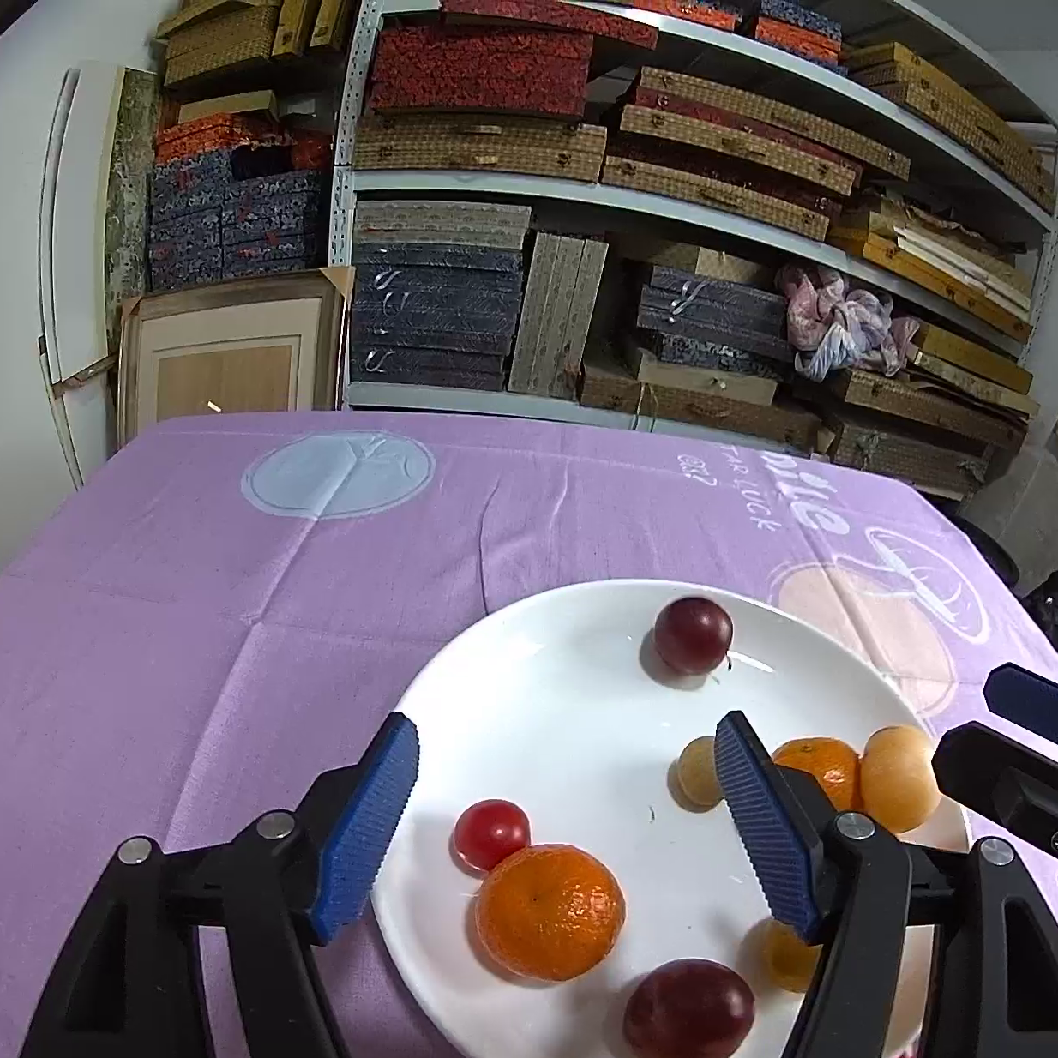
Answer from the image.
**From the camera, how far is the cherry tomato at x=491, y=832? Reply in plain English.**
Looking through the camera, the cherry tomato at x=491, y=832 is about 17 centimetres away.

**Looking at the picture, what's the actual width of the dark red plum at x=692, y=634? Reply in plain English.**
A gripper closing on the dark red plum at x=692, y=634 needs an opening of about 4 centimetres.

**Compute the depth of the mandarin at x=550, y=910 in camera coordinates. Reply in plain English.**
The distance between the lens and the mandarin at x=550, y=910 is 13 centimetres.

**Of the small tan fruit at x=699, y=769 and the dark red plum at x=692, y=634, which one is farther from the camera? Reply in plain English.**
Of the pair the dark red plum at x=692, y=634 and the small tan fruit at x=699, y=769, the one farther out is the dark red plum.

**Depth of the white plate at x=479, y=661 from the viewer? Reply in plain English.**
Relative to the camera, the white plate at x=479, y=661 sits at a depth of 23 centimetres.

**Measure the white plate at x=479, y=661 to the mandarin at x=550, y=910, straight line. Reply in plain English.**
The Euclidean distance from the white plate at x=479, y=661 to the mandarin at x=550, y=910 measures 12 centimetres.

